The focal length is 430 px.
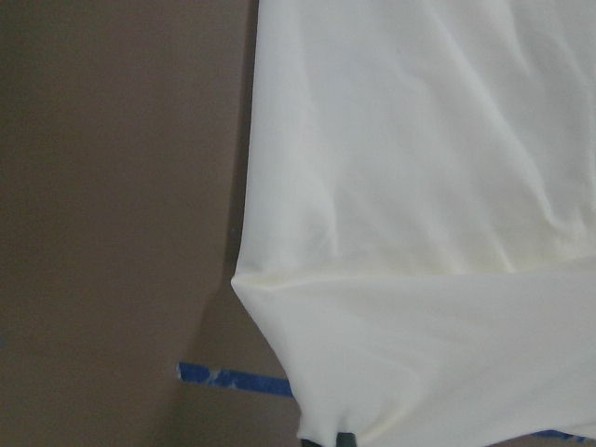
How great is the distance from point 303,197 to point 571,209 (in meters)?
0.193

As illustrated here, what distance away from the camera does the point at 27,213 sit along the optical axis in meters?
0.240

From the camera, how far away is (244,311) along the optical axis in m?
0.263

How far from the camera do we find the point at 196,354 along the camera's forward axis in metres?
0.259

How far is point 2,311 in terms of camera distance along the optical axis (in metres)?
0.238

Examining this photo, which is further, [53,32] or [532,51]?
[532,51]

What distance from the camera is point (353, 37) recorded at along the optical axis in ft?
0.886

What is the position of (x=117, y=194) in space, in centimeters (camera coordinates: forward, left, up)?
(24.8, 10.4, 1.8)

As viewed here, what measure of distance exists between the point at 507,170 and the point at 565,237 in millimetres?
69

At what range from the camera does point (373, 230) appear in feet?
0.939

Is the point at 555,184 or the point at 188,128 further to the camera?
the point at 555,184

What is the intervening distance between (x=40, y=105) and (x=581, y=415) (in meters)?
0.413

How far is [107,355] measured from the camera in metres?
0.250

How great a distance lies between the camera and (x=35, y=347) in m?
0.242

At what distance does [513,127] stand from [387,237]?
11.5 centimetres

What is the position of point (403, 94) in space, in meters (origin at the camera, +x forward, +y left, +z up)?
(0.277, -0.067, 0.084)

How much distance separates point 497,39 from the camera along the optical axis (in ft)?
0.939

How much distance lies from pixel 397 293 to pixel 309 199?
86 mm

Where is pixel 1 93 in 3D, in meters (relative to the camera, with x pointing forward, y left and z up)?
(0.236, 0.163, 0.073)

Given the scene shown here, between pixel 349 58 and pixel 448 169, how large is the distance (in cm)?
9.6
